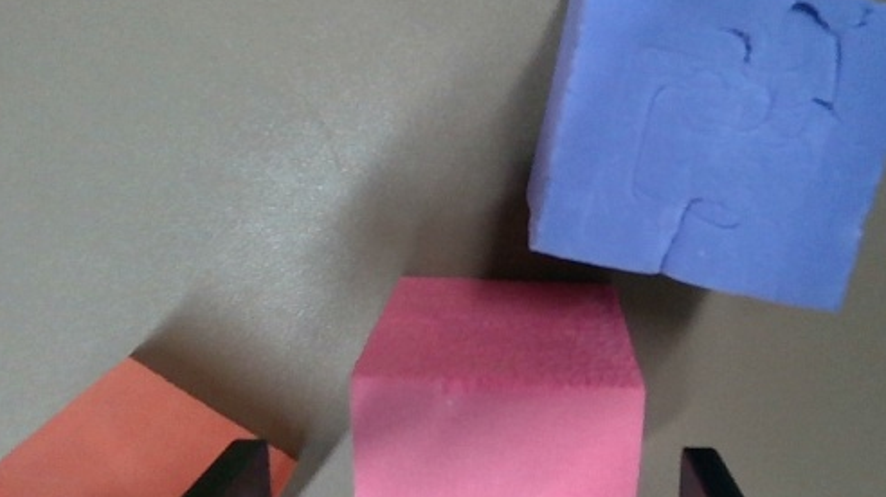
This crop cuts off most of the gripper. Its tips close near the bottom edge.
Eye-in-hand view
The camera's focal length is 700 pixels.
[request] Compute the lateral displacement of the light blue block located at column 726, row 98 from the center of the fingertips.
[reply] The sideways correction needed to align the end effector with the light blue block located at column 726, row 98 is 4.8 centimetres to the right.
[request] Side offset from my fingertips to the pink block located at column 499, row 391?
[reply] The left/right gap between the gripper fingers and the pink block located at column 499, row 391 measures 0.6 centimetres to the right.
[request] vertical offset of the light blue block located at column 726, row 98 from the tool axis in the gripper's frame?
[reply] The gripper's vertical error to the light blue block located at column 726, row 98, expressed in its own frame, is 8.7 centimetres up.
